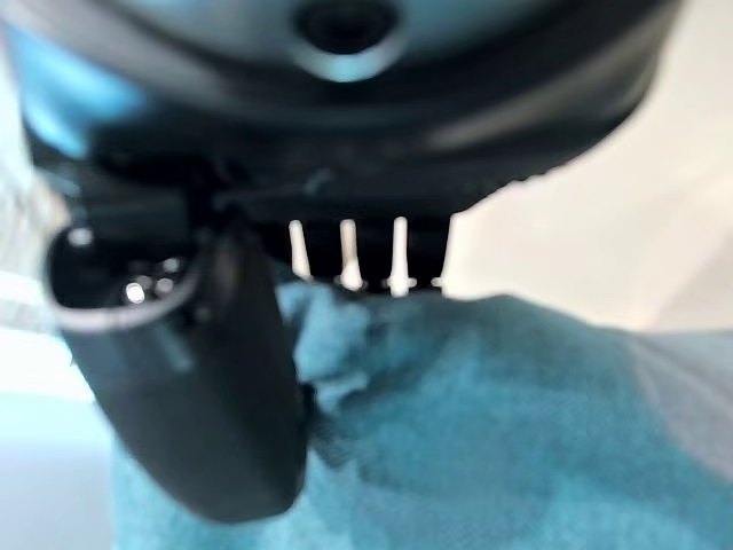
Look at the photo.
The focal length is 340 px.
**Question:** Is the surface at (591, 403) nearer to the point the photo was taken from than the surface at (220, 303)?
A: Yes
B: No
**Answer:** B

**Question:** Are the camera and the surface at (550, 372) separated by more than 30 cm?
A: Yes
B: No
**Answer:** B

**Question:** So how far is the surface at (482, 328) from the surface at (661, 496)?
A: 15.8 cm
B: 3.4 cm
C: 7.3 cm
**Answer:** C

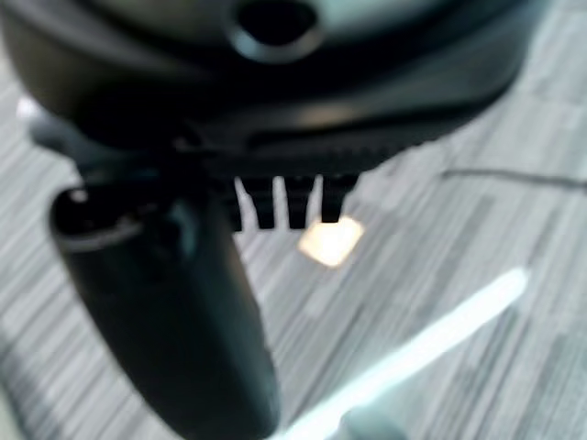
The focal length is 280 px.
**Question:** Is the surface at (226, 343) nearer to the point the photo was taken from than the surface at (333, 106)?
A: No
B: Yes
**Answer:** A

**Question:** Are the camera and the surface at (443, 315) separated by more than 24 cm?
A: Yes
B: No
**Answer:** A

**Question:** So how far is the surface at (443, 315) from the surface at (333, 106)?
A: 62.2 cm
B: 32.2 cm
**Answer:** A

